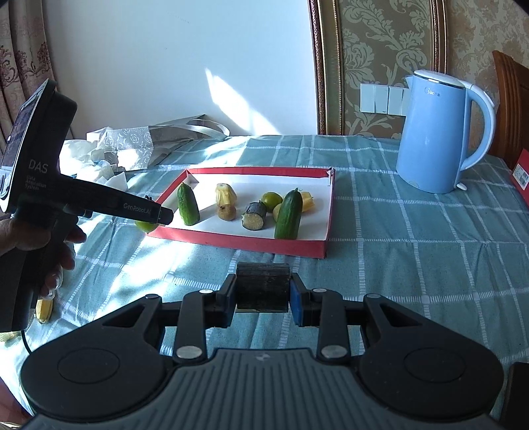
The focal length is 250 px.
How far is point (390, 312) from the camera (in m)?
0.07
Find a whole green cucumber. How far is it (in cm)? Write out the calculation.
Position in the image: (287, 226)
Edge pixels: (279, 211), (301, 216)
Apparent size = sqrt((301 - 279)^2 + (216 - 211)^2) = 23 px
Real size ≈ 3.1 cm
Distance = focal length * real size / apparent size = 250 * 3.1 / 23 = 33.7 cm
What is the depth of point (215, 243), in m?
0.37
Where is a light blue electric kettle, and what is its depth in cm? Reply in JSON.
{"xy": [432, 158], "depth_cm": 38.3}
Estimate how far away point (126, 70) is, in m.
0.77
